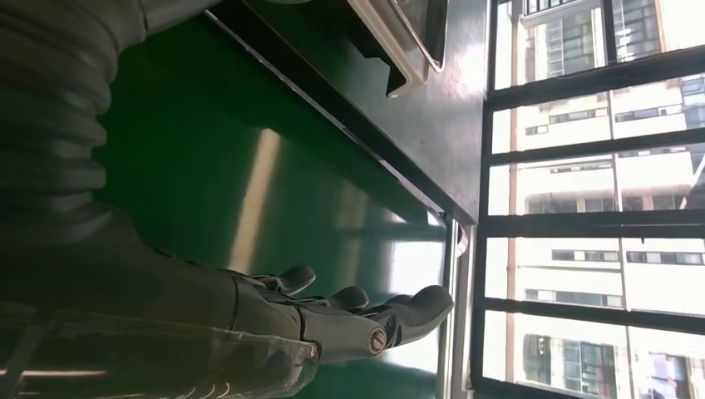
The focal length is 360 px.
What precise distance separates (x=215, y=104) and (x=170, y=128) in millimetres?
49

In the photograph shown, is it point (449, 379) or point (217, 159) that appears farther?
point (449, 379)

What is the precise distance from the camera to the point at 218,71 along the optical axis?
0.32 m

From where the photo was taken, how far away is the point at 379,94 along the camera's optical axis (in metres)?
0.43

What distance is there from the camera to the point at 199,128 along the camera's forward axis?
0.991 ft

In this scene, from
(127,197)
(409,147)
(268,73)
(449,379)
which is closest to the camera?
(127,197)

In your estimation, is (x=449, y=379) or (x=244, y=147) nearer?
(x=244, y=147)

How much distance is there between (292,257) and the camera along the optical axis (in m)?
0.39

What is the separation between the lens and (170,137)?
281mm

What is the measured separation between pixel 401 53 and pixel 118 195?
266 millimetres

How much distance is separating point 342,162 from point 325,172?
0.123 ft

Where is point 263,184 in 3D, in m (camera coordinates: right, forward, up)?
(-0.088, 0.357, 0.020)

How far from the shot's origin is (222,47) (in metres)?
0.32

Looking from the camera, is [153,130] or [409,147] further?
[409,147]

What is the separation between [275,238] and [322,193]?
89mm

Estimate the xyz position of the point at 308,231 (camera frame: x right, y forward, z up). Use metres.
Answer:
(-0.048, 0.410, -0.031)

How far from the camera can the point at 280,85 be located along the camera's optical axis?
37.2cm

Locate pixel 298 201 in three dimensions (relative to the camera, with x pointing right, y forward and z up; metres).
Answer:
(-0.059, 0.397, 0.003)

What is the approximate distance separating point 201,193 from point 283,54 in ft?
0.48

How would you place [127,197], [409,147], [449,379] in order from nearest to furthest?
1. [127,197]
2. [409,147]
3. [449,379]

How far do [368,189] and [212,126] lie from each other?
250mm

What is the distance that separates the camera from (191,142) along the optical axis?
0.973 feet

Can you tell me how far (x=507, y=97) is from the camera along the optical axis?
291.2cm
